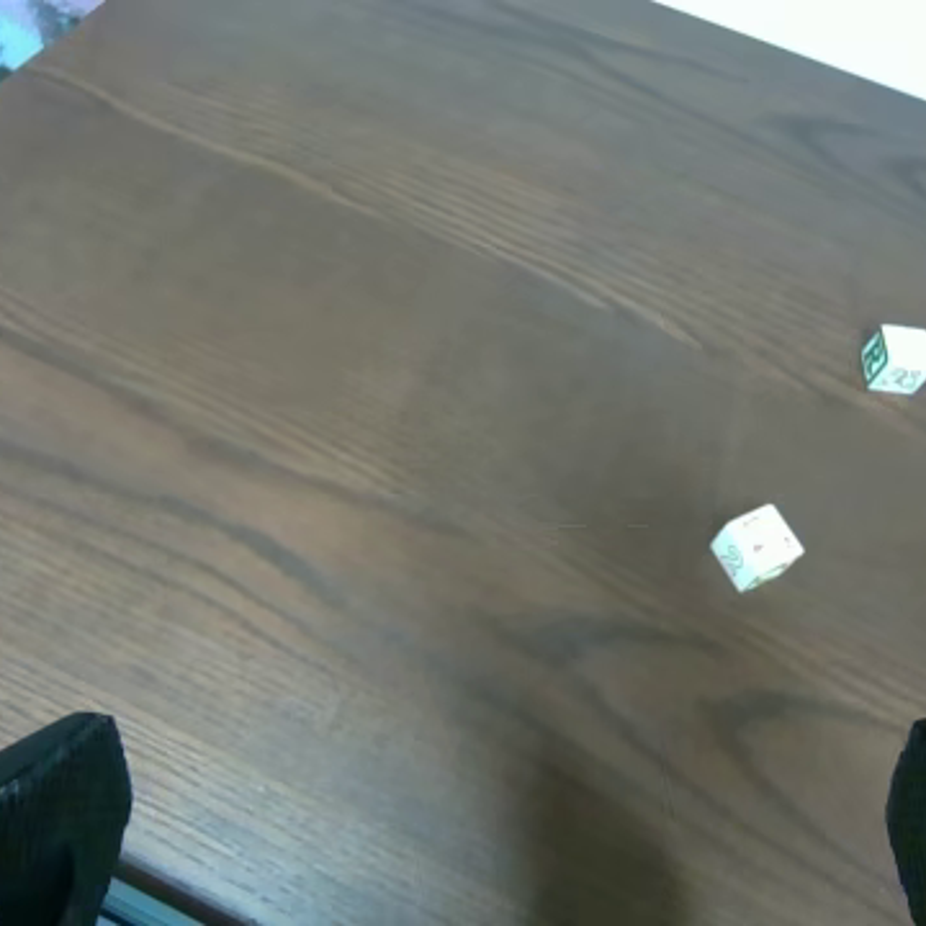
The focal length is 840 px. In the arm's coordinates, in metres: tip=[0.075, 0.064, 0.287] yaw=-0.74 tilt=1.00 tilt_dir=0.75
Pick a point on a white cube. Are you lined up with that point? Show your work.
White cube: pixel (757, 549)
Where the gripper would land if lowered straight down: (411, 903)
Error right in the image ≈ 0.164 m
Error up in the image ≈ 0.162 m
Image right, in the arm's axes = (cos(yaw), sin(yaw)) = (cos(-0.74), sin(-0.74)) = (0.738, -0.674)
Image up, in the arm's axes = (-sin(yaw), cos(yaw)) = (0.674, 0.738)
Move = error right × image right + error up × image up = 0.164 × (0.738, -0.674) + 0.162 × (0.674, 0.738) = (0.230, 0.009) m
Goal = tip + move = (0.075, 0.064) + (0.230, 0.009) = (0.305, 0.073) m
Length of the move = √(0.230² + 0.009²) = 0.230 m
Lined up (within 0.02 m)? 0.230 ≥ 0.02, so no
